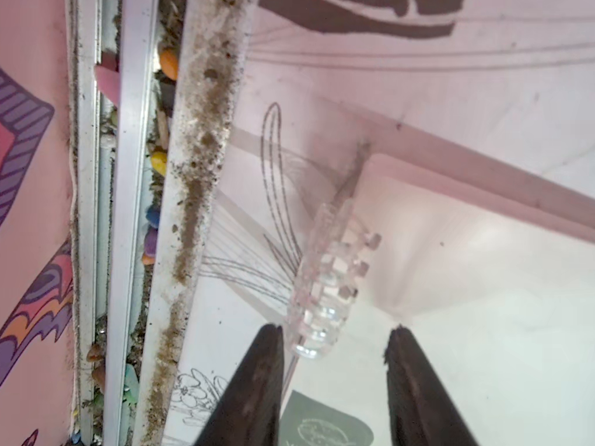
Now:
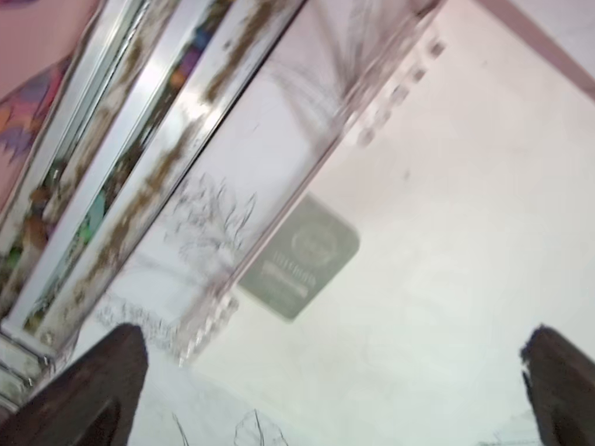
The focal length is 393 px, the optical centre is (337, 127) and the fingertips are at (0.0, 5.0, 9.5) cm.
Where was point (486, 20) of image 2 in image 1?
[421, 191]
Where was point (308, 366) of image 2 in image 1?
out of view
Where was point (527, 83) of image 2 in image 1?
[510, 250]
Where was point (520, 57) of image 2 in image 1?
[491, 222]
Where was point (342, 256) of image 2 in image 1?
[358, 445]
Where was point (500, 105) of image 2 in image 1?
[485, 280]
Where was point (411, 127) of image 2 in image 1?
[377, 322]
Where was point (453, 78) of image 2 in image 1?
[406, 265]
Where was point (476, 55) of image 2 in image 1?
[424, 237]
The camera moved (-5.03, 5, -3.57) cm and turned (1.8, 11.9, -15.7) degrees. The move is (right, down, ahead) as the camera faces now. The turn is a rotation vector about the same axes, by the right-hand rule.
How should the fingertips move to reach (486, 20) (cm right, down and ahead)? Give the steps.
Same point in image 1: (421, 191)
Lens distortion: small
Without the rotation = (421, 191) rotated by (-1.8, -11.9, 15.7) degrees = (318, 212)
Shift in y = 212 - 20 = 192 px
Pixels from centre = 212 - 127 = 85 px
Depth = (focal length * move down - pixels from centre * move ahead) / shift = (393 * 5 - 85 * (-3.57)) / 192 = (1965 - (-303.45)) / 192 = 2268.45 / 192 = 11.8 cm
Right of the camera ~ 4.5 cm
Down from the camera ~ -3.0 cm
From the fingertips = (right, down, depth) - fingertips = (4.5, -3.0, 11.8) - (0.0, 5.0, 9.5) = (4.5, -8.0, 2.3) cm
Between the fingers? no
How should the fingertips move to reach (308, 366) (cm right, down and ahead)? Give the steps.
Same point in image 1: out of view, so can't triangulate
Depth by eye ~ 19.3 cm
Right of the camera ~ -1.4 cm
Down from the camera ~ 11.0 cm
From the fingertips = (right, down, depth) - fingertips = (-1.4, 11.0, 19.3) - (0.0, 5.0, 9.5) = (-1.4, 6.0, 9.8) cm
Between the fingers? no
